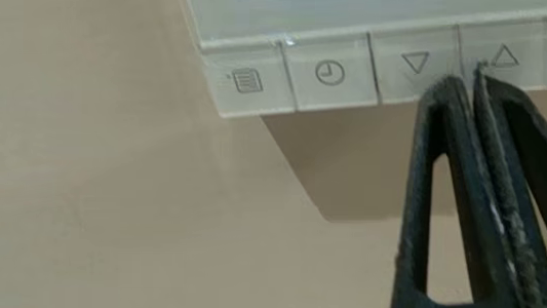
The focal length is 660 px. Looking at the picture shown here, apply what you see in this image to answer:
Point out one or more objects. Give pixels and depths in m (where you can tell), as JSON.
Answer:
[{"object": "up-arrow button", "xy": [506, 56], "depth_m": 0.115}, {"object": "down-arrow button", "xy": [416, 62]}]

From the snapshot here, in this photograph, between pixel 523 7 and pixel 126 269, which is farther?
pixel 126 269

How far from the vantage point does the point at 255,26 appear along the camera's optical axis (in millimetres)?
124

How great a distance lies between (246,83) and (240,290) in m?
0.085

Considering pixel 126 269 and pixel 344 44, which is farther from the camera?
pixel 126 269

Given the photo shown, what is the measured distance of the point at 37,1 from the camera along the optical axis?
15.3cm

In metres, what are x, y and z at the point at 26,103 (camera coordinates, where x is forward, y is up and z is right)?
(0.171, 0.013, -0.059)

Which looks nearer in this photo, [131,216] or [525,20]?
[525,20]

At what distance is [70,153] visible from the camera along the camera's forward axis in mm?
179

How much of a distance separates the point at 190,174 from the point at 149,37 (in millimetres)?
38

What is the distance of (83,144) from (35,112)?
0.044 feet

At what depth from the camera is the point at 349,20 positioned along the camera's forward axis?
12.0 cm

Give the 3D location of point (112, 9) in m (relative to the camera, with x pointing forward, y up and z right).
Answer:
(0.150, 0.032, -0.034)

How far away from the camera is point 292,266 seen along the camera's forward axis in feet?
0.616

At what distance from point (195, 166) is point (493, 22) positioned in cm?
8.7

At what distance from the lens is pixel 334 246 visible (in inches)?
7.09

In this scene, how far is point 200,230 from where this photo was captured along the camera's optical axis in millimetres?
186

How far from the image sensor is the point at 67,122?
0.173 m
